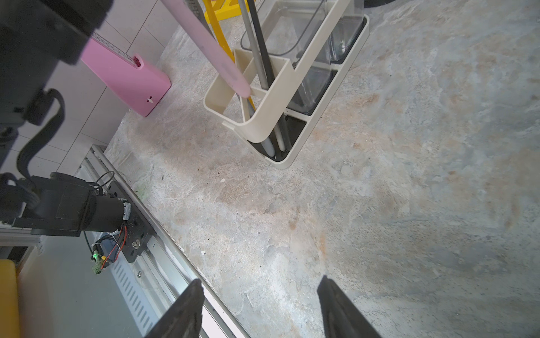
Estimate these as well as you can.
Input: Kindly provide the distance between the toothbrush holder at (292, 84) and the dark brush at (266, 57). Answer in m.
Output: 0.035 metres
Input: Of the two, the toothbrush holder at (292, 84) and the surface at (323, 245), which one is farther back?
Output: the surface at (323, 245)
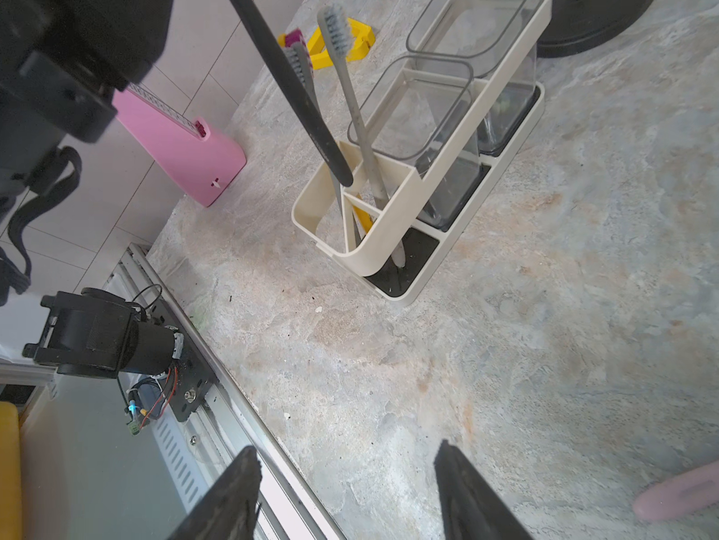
Input: Kindly provide the distance between the dark toothbrush at (301, 107) and the surface at (187, 400). Answer in m.
Output: 0.371 metres
Input: Of the two, the dark toothbrush at (301, 107) and the surface at (508, 471), which one is farther back?
Output: the surface at (508, 471)
